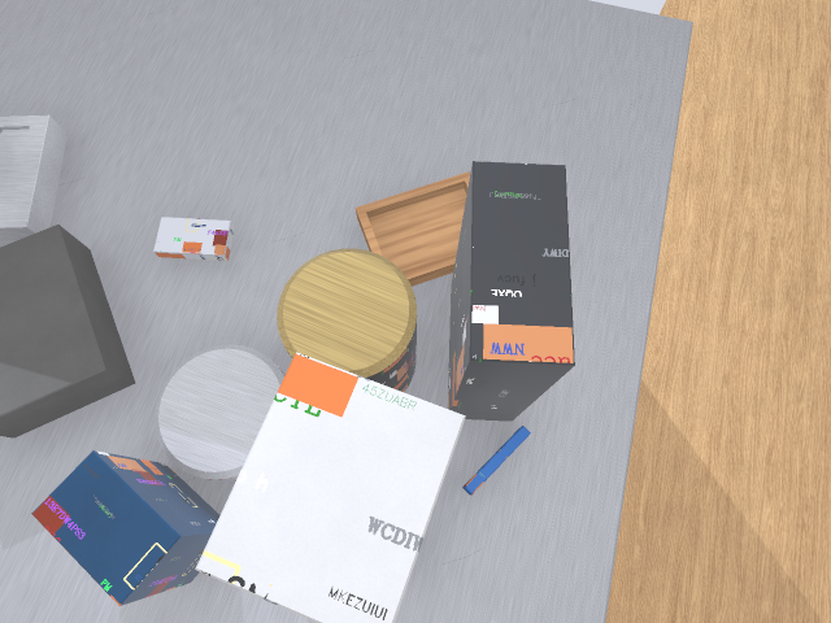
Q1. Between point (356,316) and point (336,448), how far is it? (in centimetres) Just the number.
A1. 10.2

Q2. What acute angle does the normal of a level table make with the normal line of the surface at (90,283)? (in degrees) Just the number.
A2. 90

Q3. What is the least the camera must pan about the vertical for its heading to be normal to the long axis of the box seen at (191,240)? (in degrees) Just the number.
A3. 3

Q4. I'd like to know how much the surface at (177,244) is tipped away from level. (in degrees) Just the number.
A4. 2

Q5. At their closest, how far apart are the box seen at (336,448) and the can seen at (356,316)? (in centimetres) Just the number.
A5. 0.6

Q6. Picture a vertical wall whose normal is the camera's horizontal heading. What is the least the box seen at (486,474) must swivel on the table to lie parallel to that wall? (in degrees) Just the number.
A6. 44

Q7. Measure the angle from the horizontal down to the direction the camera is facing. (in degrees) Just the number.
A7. 71

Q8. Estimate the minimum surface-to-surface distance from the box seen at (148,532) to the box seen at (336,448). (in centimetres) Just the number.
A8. 4.0

